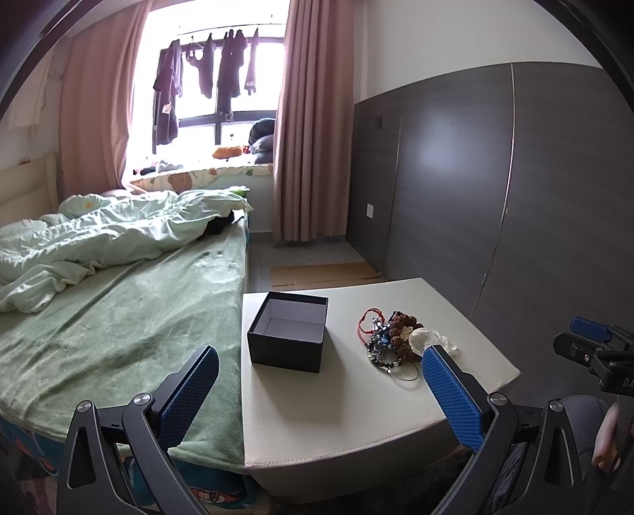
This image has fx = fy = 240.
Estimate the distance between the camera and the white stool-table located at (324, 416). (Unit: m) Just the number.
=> 0.265
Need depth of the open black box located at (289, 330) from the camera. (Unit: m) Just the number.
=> 0.410
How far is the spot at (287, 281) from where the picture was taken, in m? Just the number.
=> 1.458
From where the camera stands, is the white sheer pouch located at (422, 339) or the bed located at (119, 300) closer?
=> white sheer pouch
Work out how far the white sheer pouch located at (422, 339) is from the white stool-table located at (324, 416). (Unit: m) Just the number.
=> 0.195
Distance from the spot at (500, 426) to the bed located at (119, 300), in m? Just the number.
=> 0.646
